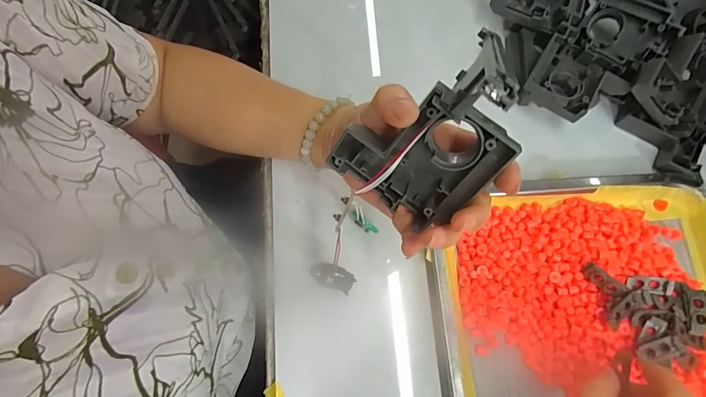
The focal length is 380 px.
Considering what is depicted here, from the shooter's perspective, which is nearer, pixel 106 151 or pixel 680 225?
pixel 106 151

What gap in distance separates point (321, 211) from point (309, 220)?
1.3 centimetres

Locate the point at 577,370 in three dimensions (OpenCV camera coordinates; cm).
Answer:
(17.5, 13.4, 30.1)

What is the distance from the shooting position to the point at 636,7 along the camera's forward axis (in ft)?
1.171

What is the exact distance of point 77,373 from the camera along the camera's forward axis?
195 millimetres

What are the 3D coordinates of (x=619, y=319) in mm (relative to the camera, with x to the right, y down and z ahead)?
(208, 95, 300)

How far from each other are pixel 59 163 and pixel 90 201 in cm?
2.5

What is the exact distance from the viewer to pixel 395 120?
0.665ft

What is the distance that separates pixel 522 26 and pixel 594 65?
0.252ft

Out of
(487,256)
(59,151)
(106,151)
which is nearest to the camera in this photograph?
(59,151)

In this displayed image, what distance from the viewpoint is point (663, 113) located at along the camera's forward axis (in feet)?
1.103

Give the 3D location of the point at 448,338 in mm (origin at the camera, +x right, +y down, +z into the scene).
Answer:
(75, 109, 299)

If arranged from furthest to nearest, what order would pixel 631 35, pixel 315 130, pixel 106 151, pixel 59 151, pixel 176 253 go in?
pixel 631 35, pixel 315 130, pixel 176 253, pixel 106 151, pixel 59 151

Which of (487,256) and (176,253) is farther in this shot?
(487,256)

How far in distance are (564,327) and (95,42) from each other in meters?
0.405

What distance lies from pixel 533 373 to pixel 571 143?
217 mm

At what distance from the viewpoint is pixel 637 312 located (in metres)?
0.303

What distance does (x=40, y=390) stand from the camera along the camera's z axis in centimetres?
18.2

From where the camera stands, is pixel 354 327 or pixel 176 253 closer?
pixel 176 253

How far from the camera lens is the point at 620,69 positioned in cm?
35.0

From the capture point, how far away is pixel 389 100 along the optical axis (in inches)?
8.19

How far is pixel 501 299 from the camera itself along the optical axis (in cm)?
31.3
